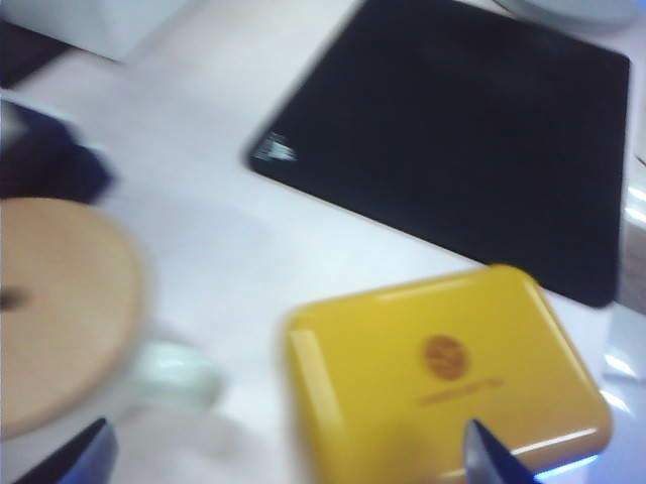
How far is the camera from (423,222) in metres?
0.31

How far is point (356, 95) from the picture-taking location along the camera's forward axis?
380mm

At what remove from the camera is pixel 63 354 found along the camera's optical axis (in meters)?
0.17

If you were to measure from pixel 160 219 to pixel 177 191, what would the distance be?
25 millimetres

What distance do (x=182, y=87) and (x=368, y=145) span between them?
158mm

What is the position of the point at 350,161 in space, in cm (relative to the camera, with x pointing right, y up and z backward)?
(1.4, 6.0, -33.7)

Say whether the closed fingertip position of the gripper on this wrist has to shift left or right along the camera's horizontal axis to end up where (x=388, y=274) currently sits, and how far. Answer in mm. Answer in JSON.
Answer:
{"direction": "right", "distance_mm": 45}

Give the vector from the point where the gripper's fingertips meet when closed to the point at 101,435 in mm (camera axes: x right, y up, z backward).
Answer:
(-34, 2, 8)

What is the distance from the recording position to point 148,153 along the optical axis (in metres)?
0.33

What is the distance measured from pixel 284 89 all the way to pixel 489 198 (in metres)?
0.19

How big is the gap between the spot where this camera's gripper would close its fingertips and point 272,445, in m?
0.15

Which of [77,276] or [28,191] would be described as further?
[28,191]

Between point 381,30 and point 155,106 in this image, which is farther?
point 381,30

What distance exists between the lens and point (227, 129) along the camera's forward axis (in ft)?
1.14

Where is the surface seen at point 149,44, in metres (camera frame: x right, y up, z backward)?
(-0.155, 0.170, -0.394)

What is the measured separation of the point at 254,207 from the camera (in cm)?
31.0

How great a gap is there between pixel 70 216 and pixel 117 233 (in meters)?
0.02

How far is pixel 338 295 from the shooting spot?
279 mm

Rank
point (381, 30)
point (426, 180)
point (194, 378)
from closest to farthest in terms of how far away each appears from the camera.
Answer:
1. point (194, 378)
2. point (426, 180)
3. point (381, 30)

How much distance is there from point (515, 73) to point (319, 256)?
270mm

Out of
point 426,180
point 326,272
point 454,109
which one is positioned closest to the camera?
point 326,272

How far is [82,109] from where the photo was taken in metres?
0.34

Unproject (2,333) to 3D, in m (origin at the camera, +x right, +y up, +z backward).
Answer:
(-0.120, -0.033, -0.168)

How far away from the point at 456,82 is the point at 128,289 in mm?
333

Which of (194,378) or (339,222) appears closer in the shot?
(194,378)

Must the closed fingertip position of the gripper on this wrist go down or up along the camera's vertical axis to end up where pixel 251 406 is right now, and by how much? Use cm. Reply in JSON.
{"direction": "down", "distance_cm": 4.7}

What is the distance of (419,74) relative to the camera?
1.326 ft
